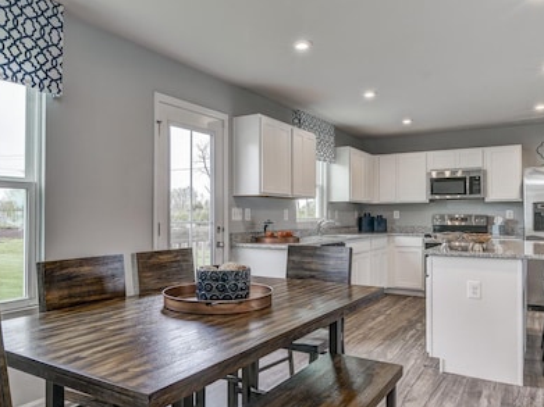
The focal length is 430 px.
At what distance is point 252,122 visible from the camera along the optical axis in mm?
4060

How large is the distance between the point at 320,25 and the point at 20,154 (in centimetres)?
202

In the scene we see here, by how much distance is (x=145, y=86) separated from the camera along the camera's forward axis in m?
3.22

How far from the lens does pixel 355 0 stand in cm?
250

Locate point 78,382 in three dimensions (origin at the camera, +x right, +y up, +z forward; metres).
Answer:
(-0.48, -0.44, 1.07)

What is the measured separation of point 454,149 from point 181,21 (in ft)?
15.9

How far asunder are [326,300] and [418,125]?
480 cm

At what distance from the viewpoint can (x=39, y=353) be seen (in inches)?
48.0

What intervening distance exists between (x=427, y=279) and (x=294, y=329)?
220 centimetres

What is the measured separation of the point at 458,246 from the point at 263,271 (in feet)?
5.48

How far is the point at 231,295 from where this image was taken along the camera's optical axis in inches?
69.3

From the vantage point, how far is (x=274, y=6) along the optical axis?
2.57 metres

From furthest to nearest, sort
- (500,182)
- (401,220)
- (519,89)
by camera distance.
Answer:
(401,220)
(500,182)
(519,89)

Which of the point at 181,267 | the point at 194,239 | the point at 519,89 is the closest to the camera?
the point at 181,267

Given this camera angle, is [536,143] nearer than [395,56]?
No

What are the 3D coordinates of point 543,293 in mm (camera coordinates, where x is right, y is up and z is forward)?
(3162, -1055, 5070)

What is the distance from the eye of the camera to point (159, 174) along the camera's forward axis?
333cm

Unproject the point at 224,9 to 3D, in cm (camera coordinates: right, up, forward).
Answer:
(-29, 117, 261)

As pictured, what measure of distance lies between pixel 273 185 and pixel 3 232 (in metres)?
2.37

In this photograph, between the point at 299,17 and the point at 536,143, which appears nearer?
the point at 299,17

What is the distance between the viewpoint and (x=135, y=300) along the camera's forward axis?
1.99 metres

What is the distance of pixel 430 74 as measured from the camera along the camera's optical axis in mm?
3850
